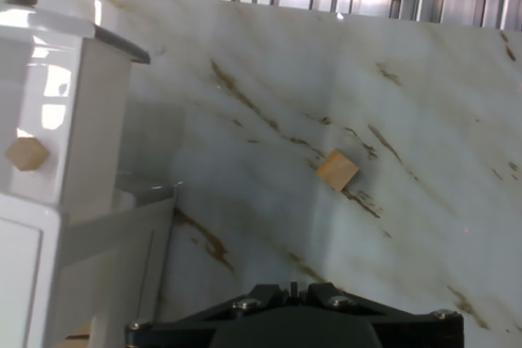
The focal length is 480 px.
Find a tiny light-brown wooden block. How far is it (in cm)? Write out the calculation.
Location: (338, 169)
Edge pixels: (327, 182), (347, 158)
Size in pixels = sqrt((347 - 327)^2 + (182 - 158)^2) = 31 px
True size ≈ 2.8 cm
Distance = focal length * true size / size in pixels = 480 * 2.8 / 31 = 43.4 cm
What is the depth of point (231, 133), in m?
0.479
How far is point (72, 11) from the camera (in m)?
0.491
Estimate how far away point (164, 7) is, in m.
0.483
